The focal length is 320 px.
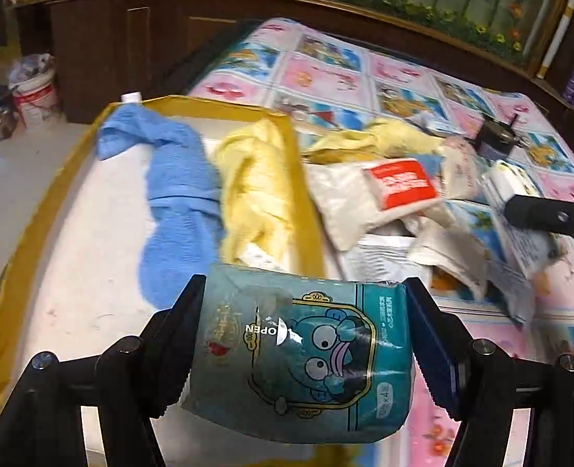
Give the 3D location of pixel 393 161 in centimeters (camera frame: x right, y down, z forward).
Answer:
(8.8, -5.9, 25.1)

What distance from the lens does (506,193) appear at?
0.166 metres

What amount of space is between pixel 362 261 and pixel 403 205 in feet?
0.176

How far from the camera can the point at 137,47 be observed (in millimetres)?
1209

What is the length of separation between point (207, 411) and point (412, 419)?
0.497 ft

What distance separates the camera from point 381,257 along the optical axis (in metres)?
0.231

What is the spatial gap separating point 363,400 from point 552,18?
5.824 ft

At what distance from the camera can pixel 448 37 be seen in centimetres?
109.8

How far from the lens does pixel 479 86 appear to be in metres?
0.627

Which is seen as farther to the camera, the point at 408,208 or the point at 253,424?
the point at 408,208

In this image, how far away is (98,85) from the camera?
1.284 meters

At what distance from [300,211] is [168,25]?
4.736 feet

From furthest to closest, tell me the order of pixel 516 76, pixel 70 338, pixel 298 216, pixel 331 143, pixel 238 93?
pixel 516 76 > pixel 238 93 > pixel 331 143 > pixel 298 216 > pixel 70 338

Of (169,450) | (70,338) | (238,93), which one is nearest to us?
(169,450)

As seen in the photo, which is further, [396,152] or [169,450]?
[396,152]

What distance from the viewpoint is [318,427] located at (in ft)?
0.277

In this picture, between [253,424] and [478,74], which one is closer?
[253,424]

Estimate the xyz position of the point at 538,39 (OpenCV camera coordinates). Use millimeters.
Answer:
(1216, -908, 978)

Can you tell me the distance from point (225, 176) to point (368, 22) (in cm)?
126.1

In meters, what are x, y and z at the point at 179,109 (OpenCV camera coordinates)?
(-0.105, -0.117, 0.281)

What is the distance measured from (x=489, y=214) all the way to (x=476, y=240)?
6.1cm

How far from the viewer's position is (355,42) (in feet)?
2.061

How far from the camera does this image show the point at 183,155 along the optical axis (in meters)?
0.212
